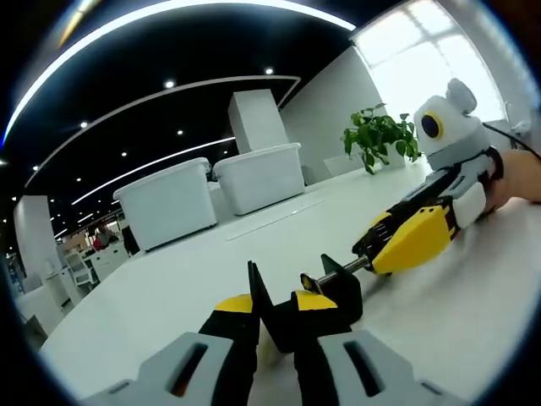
Question: Which is more close to camera, point (309, 269) or point (399, 196)?
[A] point (399, 196) [B] point (309, 269)
Answer: B

Question: Find the distance between point (313, 112) and the camera.
[A] 125.0 in [B] 273.0 in
Answer: A

Question: Distance of point (346, 196) from the lens?
[A] 36.7 in [B] 9.8 in [C] 70.9 in [D] 19.0 in
Answer: D

Question: Who is nearer to the camera, point (270, 75) or point (171, 317)?
[A] point (171, 317) [B] point (270, 75)
Answer: A

Question: Depth reading at point (363, 90)?
[A] 42.7 in [B] 80.2 in
Answer: B

